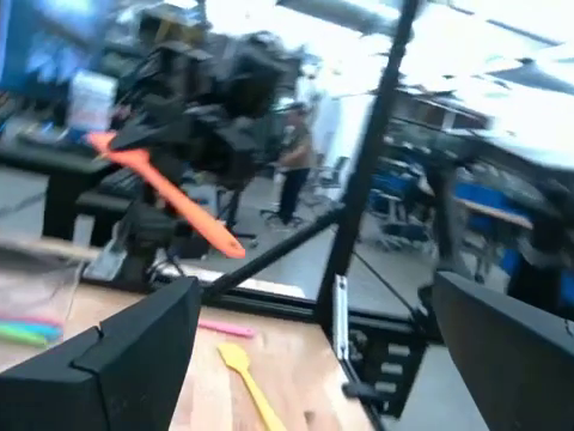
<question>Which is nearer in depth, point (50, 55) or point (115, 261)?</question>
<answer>Point (115, 261) is in front.</answer>
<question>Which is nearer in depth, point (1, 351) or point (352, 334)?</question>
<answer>Point (1, 351) is in front.</answer>
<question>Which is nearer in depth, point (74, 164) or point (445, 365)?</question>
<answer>Point (74, 164) is in front.</answer>
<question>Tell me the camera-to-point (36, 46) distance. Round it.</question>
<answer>Somewhere near 94 cm.</answer>
